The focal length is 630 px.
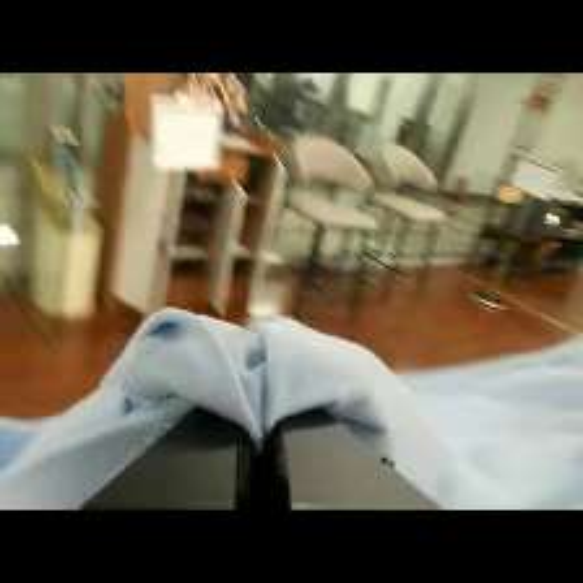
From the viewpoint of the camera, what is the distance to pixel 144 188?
1970 mm

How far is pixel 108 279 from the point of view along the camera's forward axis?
213.9cm

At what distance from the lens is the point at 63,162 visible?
195.7 cm

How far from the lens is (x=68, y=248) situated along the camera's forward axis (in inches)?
76.78

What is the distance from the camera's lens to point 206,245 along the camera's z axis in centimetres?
243.0

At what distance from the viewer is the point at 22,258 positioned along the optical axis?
81.52 inches
